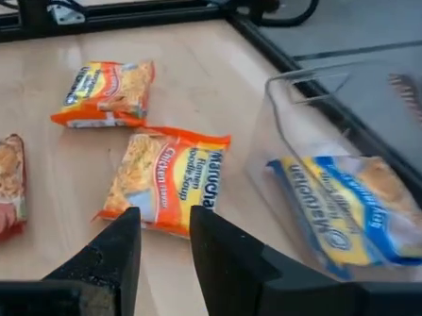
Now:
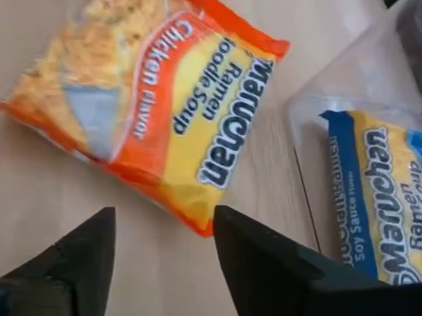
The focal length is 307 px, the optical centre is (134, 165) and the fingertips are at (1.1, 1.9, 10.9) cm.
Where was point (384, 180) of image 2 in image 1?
[305, 188]
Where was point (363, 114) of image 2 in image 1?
[285, 157]
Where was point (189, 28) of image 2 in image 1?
[173, 150]
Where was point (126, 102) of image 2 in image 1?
[154, 193]
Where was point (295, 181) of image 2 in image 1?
[262, 203]
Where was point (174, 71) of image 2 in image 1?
[172, 172]
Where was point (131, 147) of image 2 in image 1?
[163, 212]
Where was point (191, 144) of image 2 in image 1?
[190, 203]
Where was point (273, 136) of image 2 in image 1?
[244, 185]
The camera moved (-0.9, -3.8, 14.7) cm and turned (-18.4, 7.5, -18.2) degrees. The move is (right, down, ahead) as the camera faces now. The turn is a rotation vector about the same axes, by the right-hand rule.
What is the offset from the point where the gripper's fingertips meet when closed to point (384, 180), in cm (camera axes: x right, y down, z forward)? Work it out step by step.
Match in image 1: (305, 188)
Lens distortion: small
Without the rotation = (305, 188) rotated by (18.4, -7.5, 18.2) degrees = (257, 135)
Parallax in x = 257 - 384 = -127 px
Pixels from centre = 257 - 134 = 123 px
Depth = (focal length * move right - pixels from centre * move ahead) / parallax = (307 * (-0.9) - 123 * 14.7) / (-127) = (-276.3 - 1808.1) / (-127) = -2084.4 / (-127) = 16.4 cm
Right of the camera: about 13.5 cm
Down from the camera: about 0.8 cm
From the fingertips = (right, down, depth) - fingertips = (13.5, 0.8, 16.4) - (1.1, 1.9, 10.9) = (12.4, -1.1, 5.5) cm
Between the fingers? no
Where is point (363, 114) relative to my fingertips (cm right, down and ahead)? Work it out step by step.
Match in image 1: (285, 157)
Lens distortion: small
Without the rotation = (285, 157) rotated by (18.4, -7.5, 18.2) degrees = (253, 101)
Parallax in x = 253 - 363 = -110 px
Pixels from centre = 253 - 134 = 119 px
Depth = (focal length * move right - pixels from centre * move ahead) / parallax = (307 * (-0.9) - 119 * 14.7) / (-110) = (-276.3 - 1749.3) / (-110) = -2025.6 / (-110) = 18.4 cm
Right of the camera: about 13.9 cm
Down from the camera: about -3.1 cm
From the fingertips = (right, down, depth) - fingertips = (13.9, -3.1, 18.4) - (1.1, 1.9, 10.9) = (12.8, -5.0, 7.5) cm
Between the fingers? no
